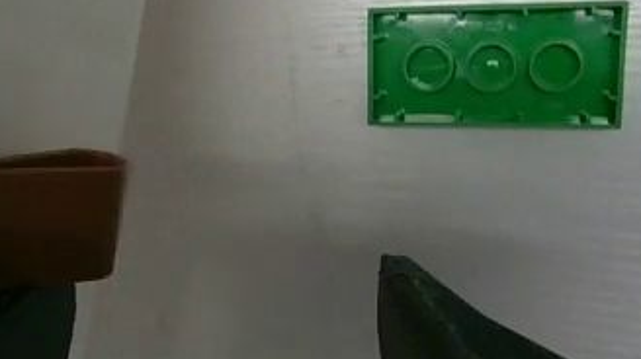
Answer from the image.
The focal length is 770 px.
For the fingers to line up with the green brick seen at <495, 67>, the hand should shift 69 mm right.
Ignoring sideways offset, the green brick seen at <495, 67> is ahead of the fingertips along the gripper's axis by 70 mm.
